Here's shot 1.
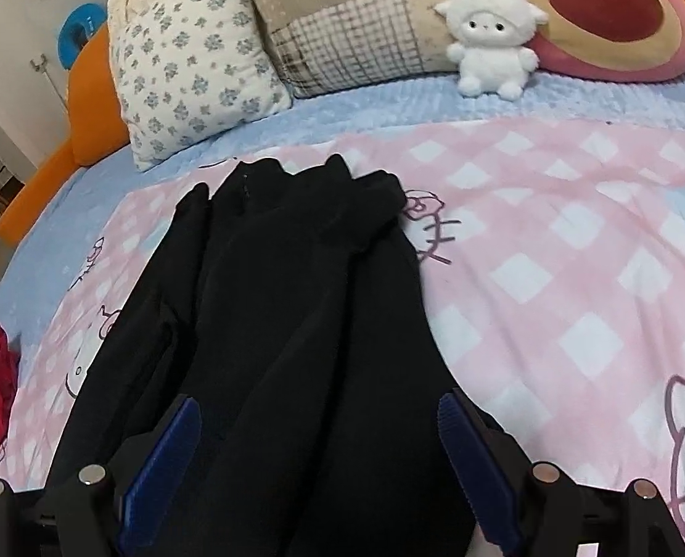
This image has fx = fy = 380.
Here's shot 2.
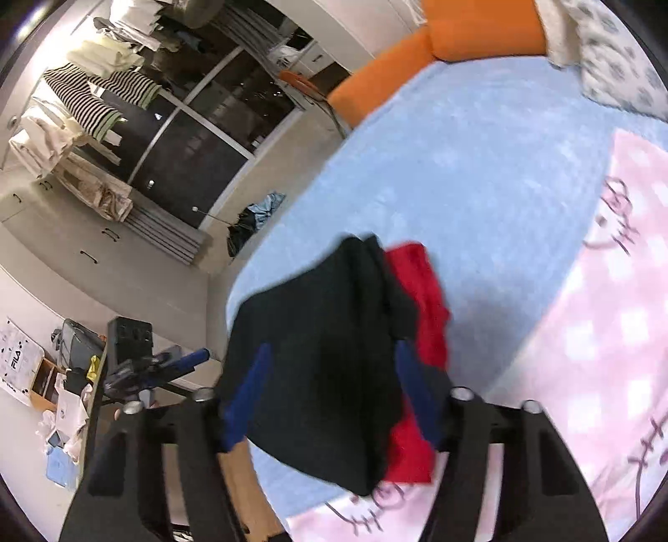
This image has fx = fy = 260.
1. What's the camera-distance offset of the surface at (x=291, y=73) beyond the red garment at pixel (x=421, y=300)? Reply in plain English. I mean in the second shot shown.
by 101.8 centimetres
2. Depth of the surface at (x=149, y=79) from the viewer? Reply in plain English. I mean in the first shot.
It's 60.0 centimetres away.
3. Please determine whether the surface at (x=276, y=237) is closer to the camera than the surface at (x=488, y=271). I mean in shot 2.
Nope.
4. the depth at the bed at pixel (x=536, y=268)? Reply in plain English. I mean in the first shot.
It's 23.7 centimetres away.
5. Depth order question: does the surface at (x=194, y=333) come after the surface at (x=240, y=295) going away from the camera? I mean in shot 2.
Yep.
